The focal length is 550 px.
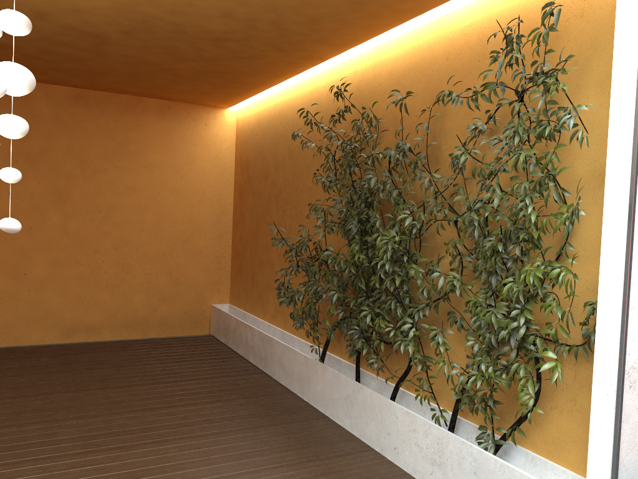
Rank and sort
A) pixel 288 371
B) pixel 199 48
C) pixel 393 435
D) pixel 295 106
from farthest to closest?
pixel 295 106
pixel 288 371
pixel 199 48
pixel 393 435

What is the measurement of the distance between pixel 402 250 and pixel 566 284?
1254 mm

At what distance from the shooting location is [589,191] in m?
2.71

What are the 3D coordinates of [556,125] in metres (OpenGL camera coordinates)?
(1.15, 0.55, -2.68)

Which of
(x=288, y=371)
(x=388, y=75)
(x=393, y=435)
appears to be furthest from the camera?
(x=288, y=371)

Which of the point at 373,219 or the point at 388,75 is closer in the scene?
the point at 373,219

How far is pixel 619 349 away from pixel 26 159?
20.3 feet

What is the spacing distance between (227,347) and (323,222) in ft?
10.4

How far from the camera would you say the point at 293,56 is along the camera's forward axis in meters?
4.80

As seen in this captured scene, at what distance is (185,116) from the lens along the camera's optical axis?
7060 mm

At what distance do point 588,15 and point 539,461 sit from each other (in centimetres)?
229

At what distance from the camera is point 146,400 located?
15.3 ft

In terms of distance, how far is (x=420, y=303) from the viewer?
3848 millimetres

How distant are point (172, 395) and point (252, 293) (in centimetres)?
208

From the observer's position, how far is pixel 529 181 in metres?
2.77

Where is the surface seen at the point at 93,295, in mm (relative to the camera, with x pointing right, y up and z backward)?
(-2716, -672, -6663)

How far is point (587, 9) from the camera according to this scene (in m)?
2.74

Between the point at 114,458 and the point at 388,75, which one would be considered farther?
the point at 388,75

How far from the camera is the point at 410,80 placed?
13.1 ft

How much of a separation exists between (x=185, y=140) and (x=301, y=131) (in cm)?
213

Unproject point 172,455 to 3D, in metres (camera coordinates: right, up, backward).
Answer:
(-0.96, -1.42, -3.62)

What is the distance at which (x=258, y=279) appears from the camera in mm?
6543

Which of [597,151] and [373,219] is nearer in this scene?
[597,151]
